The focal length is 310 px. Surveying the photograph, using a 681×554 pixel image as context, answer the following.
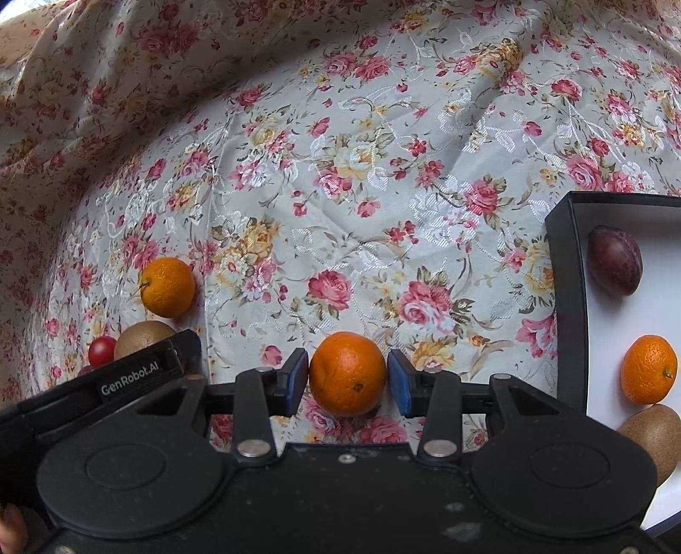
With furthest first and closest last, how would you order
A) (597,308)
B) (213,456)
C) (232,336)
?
(232,336) → (597,308) → (213,456)

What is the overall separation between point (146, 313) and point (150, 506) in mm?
224

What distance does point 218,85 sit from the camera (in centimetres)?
25.1

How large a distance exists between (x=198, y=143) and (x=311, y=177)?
122 millimetres

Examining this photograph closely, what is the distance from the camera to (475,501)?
4.1cm

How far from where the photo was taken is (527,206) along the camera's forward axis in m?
0.16

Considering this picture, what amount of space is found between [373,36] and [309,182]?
145 millimetres

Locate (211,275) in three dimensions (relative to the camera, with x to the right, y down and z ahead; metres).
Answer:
(-0.094, -0.002, 0.202)

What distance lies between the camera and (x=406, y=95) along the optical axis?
196 millimetres

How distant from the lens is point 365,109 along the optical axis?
0.20 metres

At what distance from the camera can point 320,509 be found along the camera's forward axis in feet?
0.14

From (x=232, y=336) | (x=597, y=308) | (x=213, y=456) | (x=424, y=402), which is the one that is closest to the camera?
(x=213, y=456)

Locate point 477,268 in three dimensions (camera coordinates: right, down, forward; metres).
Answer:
(0.071, -0.006, 0.165)

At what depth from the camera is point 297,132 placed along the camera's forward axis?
21.0 centimetres

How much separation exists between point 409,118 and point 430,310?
0.13 meters

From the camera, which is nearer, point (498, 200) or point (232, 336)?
point (498, 200)

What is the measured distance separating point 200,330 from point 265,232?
0.08 meters

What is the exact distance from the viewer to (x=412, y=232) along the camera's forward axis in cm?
17.8

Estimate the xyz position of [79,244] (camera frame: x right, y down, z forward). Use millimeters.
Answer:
(-309, -39, 265)

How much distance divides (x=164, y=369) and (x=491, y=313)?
0.17m

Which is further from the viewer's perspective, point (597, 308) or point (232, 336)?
point (232, 336)

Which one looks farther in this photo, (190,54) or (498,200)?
(190,54)

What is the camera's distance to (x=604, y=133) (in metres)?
0.15
